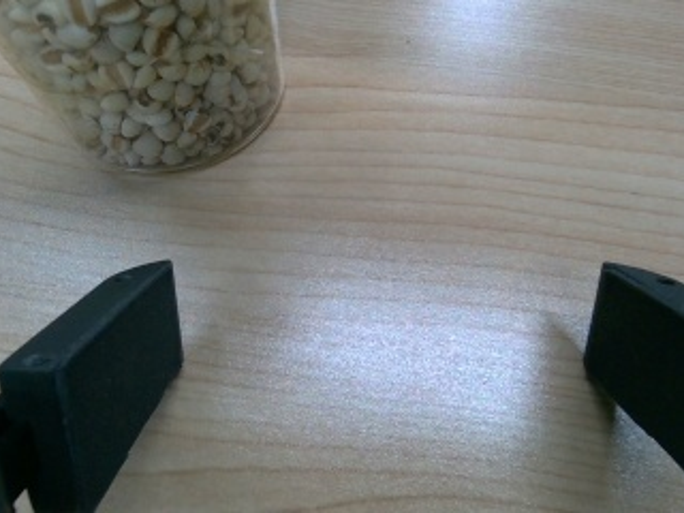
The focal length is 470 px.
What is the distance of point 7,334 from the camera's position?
0.337 feet

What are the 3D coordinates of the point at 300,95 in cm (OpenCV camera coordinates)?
(-1.2, -4.8, 13.7)

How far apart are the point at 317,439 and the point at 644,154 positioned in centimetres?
11.4

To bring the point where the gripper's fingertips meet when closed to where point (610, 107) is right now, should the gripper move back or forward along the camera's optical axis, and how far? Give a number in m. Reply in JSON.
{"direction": "forward", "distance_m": 0.022}

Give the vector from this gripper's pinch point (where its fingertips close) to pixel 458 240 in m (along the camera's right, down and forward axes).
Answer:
(0.020, -0.010, 0.002)

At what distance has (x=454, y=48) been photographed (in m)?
0.147

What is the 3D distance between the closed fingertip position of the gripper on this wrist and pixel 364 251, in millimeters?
8

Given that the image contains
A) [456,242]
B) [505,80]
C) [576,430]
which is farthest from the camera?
[505,80]

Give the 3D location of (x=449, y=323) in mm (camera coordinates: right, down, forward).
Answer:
(24, 15, 104)

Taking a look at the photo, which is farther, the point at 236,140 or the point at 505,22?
the point at 505,22

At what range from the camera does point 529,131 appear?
130mm

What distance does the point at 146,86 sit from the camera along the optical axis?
99mm

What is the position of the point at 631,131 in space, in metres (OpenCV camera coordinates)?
(0.082, -0.035, 0.130)

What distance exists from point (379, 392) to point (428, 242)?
0.126 ft

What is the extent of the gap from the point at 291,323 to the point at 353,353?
0.015 m

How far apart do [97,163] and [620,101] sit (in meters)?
0.150

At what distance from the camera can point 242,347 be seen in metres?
0.101

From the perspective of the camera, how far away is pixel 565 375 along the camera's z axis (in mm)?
99

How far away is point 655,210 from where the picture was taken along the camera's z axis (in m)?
0.118

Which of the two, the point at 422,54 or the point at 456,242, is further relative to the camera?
the point at 422,54

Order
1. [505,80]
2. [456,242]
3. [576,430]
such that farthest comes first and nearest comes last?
[505,80], [456,242], [576,430]

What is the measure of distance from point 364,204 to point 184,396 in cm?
6.1

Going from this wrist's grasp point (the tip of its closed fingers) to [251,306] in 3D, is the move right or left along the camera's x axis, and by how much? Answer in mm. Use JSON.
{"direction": "left", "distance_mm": 29}

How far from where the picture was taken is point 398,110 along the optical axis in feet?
0.439

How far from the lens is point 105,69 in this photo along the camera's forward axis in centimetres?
9.3

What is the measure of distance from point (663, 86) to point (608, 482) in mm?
116

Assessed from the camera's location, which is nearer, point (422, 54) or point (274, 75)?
point (274, 75)
